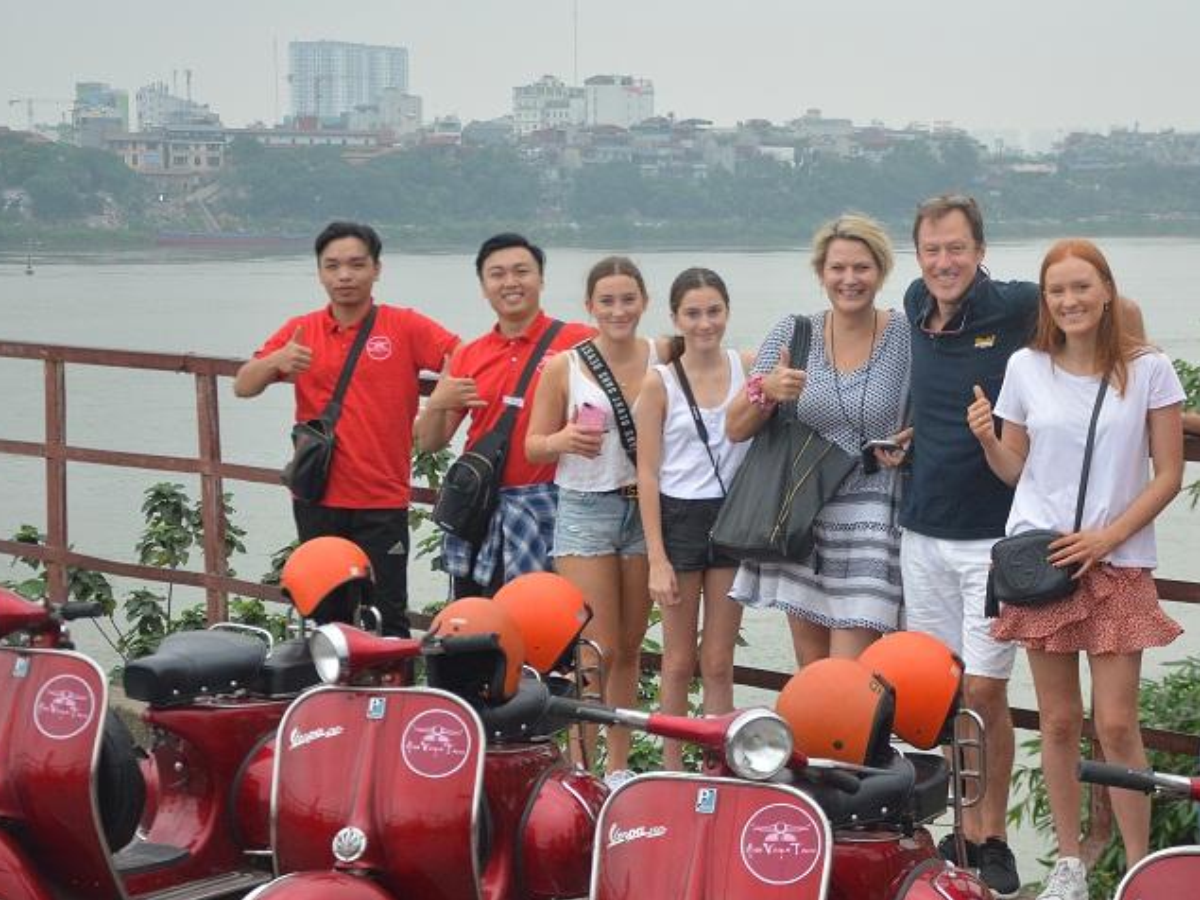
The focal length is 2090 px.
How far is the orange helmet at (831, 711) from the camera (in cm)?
382.2
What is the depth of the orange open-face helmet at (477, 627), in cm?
435.2
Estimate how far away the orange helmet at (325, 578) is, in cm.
465.6
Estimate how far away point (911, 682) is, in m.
3.912
